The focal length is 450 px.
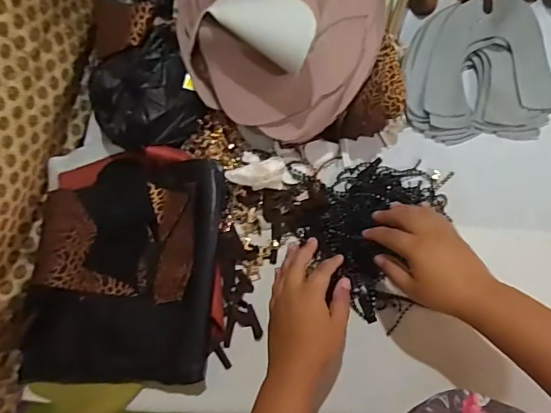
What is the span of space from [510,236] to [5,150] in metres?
0.57

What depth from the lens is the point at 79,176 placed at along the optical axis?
61.5 centimetres

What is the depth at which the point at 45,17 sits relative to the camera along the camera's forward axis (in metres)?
0.59

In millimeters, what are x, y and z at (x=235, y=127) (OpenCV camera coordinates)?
(-42, -93, 575)

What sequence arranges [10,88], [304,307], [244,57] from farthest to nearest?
[10,88], [244,57], [304,307]

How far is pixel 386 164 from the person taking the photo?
1.786 feet

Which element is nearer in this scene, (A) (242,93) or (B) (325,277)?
(B) (325,277)

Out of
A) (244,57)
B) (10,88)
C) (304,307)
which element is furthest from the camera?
(10,88)

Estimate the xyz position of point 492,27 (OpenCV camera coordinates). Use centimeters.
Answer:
(27.7, -22.6, 54.7)

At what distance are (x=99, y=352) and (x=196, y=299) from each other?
118 millimetres

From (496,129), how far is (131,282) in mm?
466

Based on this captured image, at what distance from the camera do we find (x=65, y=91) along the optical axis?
2.089 feet

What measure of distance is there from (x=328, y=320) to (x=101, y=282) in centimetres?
27.0

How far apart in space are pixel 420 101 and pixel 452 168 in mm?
93

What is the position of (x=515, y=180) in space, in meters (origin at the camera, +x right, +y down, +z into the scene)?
(0.294, -0.033, 0.510)

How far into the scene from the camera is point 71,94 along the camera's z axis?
65.9cm

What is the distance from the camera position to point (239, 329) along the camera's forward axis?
19.99 inches

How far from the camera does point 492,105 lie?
53.2 centimetres

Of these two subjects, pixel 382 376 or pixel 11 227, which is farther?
pixel 11 227

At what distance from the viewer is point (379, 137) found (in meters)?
0.56

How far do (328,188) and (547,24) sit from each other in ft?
1.22

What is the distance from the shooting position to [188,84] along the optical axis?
1.840 ft

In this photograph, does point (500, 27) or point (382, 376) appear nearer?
point (382, 376)
